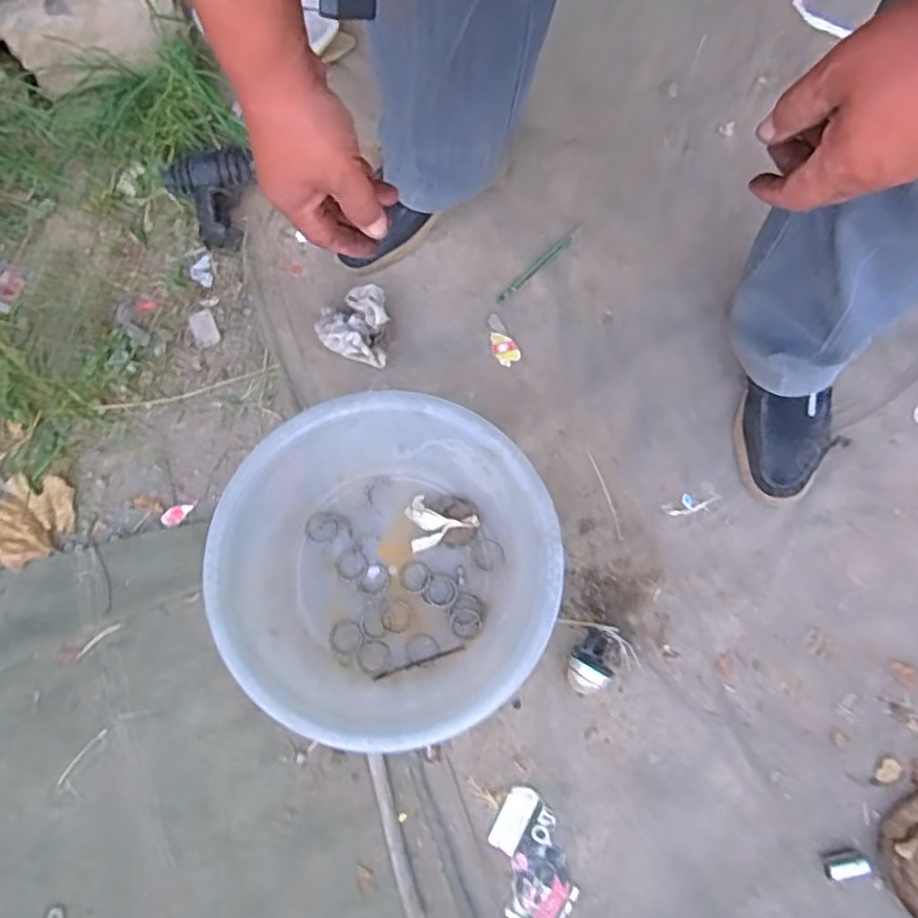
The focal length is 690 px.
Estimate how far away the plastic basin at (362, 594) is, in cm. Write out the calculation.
Endpoints: (202, 571), (565, 571)
Actual span ≈ 37.9 cm
Span in the image = 565 - 202 = 363 px
Distance = focal length · actual span / span in the image = 690 · 37.9 / 363 = 72.0 cm
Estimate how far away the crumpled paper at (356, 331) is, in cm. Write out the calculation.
Endpoints: (372, 283), (373, 367)
Actual span ≈ 10.3 cm
Span in the image = √((373 - 372)² + (367 - 283)²) = 84 px
Distance = focal length · actual span / span in the image = 690 · 10.3 / 84 = 84.6 cm
